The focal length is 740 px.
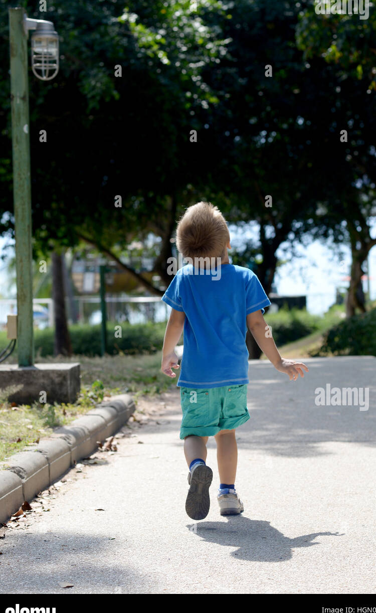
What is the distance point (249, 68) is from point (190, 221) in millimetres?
11157

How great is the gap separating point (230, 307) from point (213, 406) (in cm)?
54

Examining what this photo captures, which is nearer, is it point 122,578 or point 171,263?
point 122,578

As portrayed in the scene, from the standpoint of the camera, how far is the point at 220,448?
4122 millimetres

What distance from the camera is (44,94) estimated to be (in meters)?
11.3

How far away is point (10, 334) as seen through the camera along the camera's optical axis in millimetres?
7178

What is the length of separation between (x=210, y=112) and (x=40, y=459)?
994 cm

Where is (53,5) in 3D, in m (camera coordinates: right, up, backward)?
(-2.15, 4.81, -11.74)

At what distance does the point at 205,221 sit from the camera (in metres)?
4.05

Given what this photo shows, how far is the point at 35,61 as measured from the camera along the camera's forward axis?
9.32m

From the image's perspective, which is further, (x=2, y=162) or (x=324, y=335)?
(x=324, y=335)

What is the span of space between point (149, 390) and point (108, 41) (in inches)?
214

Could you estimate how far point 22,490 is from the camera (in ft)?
14.5

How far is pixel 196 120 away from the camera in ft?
42.2

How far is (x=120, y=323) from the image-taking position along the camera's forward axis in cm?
1876

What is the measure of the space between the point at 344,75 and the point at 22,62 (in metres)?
8.02

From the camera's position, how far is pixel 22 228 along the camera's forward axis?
712 centimetres

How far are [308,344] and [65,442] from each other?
17.4 metres

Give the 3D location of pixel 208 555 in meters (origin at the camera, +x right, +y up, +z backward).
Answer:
(0.09, -1.14, -3.43)

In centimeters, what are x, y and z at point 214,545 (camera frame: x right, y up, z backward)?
(13, -115, -359)

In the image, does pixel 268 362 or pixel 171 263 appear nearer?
pixel 268 362
